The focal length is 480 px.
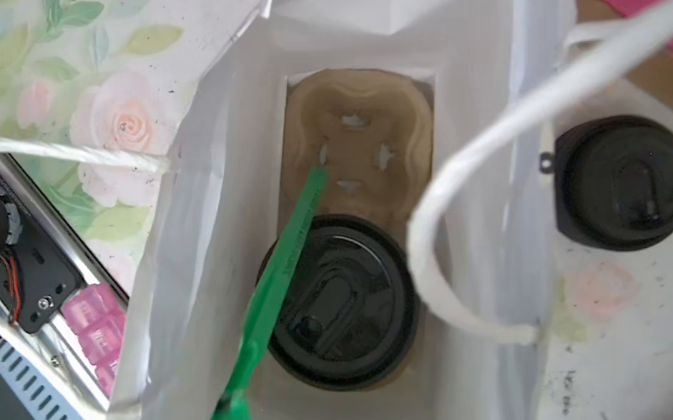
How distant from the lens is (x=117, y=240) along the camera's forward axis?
1.293ft

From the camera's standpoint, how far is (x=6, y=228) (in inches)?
14.30

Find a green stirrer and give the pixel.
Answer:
[273, 293]

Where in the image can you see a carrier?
(356, 121)

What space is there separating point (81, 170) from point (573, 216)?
39.0 cm

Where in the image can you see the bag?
(214,188)

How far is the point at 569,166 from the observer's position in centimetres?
36.6

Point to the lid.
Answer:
(347,314)

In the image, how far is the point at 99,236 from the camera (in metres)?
0.394

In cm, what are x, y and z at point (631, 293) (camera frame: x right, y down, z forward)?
(21.0, 5.6, 40.0)

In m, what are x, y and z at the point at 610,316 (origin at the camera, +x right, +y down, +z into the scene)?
(0.196, 0.072, 0.400)

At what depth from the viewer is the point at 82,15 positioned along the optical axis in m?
0.389

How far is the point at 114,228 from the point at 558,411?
1.232 feet

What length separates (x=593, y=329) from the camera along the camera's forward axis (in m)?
0.400

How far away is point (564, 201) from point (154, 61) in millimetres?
334

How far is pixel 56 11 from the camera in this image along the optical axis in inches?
15.30

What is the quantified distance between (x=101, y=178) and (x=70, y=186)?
1.22 inches

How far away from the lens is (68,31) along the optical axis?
389 mm
